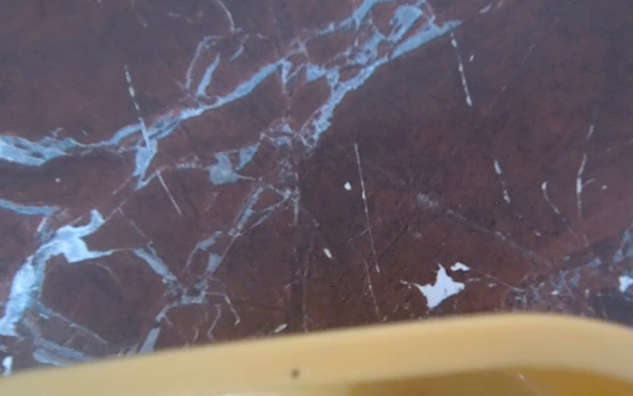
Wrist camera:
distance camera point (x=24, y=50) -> Around 144 mm
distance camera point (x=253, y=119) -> Around 126 mm
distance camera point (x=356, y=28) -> Around 125 mm
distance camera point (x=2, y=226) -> Around 136 mm
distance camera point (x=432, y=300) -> Around 107 mm
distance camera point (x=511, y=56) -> Around 114 mm
